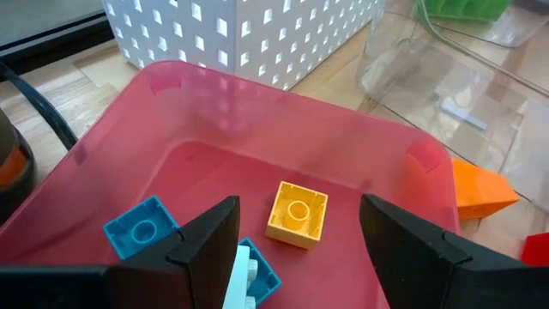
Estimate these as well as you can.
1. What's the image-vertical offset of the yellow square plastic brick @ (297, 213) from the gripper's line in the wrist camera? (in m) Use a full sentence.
In the eye-in-hand camera, the up/down gap between the gripper's aim and the yellow square plastic brick @ (297, 213) is 0.037 meters down.
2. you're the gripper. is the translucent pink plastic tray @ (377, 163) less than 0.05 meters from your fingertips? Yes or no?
No.
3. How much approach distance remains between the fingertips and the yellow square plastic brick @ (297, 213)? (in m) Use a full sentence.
To be level with the yellow square plastic brick @ (297, 213), the gripper must still advance 0.055 meters.
